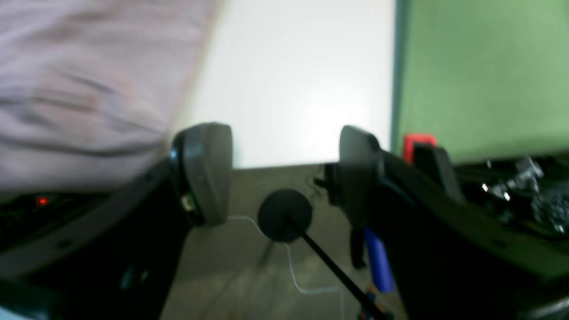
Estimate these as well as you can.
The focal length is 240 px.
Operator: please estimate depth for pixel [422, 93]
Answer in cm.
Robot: It's roughly 20.4 cm from the lens.
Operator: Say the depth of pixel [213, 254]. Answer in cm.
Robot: 83.1 cm.
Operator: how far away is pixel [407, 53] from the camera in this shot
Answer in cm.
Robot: About 19.4 cm.
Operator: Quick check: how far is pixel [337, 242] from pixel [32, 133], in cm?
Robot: 95.8 cm
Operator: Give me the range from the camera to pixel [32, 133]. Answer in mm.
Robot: Somewhere near 138 mm.
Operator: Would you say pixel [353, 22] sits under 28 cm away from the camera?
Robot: Yes
